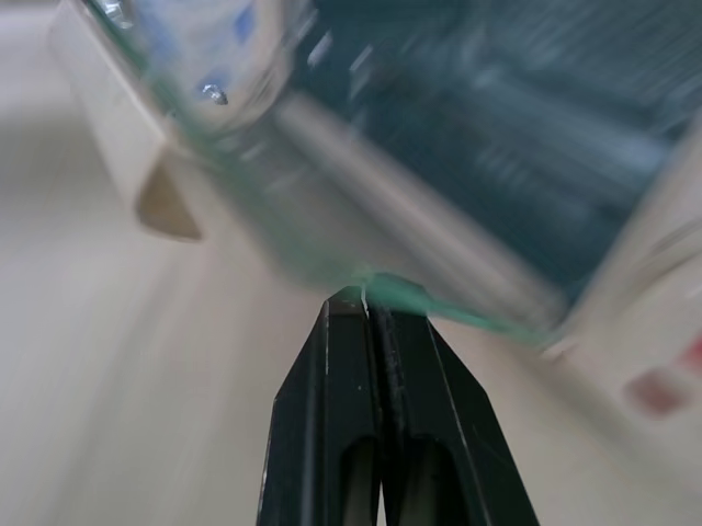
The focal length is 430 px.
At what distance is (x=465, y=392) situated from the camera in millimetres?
63

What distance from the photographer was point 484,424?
0.198 ft

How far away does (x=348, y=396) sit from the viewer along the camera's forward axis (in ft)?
0.20

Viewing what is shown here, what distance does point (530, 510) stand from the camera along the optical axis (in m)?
0.06

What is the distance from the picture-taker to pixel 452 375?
0.212 ft

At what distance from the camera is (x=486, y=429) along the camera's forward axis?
2.36 inches

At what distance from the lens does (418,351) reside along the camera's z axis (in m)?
0.07

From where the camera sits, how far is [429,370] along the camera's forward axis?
0.06m
